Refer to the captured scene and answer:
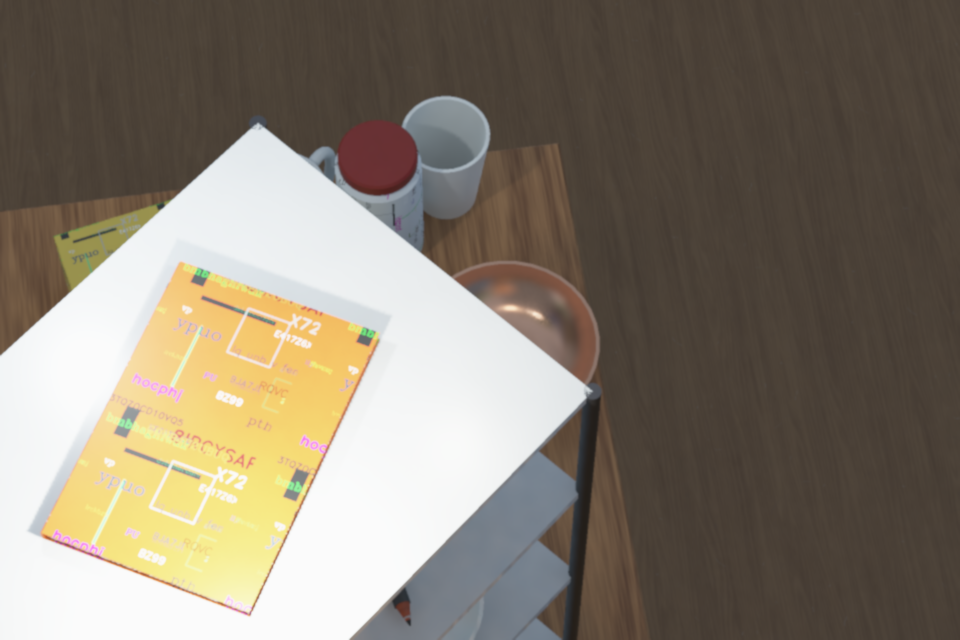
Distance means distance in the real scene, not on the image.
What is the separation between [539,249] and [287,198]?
22.09 inches

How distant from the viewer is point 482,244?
2.44m

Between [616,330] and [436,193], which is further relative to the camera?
[616,330]

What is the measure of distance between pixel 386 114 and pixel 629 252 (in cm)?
36.6

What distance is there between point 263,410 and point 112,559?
0.458ft

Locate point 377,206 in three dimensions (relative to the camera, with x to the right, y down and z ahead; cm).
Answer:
(-8.5, -9.4, 230.9)

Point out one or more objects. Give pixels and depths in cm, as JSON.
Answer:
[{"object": "jar", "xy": [384, 176], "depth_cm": 229.3}]

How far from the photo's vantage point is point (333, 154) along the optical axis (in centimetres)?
239.1

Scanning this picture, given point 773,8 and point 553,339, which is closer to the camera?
point 553,339

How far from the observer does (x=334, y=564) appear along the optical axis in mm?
1781

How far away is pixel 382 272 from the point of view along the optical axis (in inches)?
73.97

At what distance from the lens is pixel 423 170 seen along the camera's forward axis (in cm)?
236.2

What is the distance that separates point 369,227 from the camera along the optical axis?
6.216 feet

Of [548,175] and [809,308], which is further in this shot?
[809,308]

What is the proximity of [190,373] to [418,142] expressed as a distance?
63.0 centimetres

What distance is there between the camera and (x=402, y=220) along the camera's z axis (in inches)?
92.22

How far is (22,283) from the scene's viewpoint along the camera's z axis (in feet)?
7.93

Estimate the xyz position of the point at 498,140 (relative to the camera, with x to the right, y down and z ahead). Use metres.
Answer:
(0.024, -0.228, 3.551)
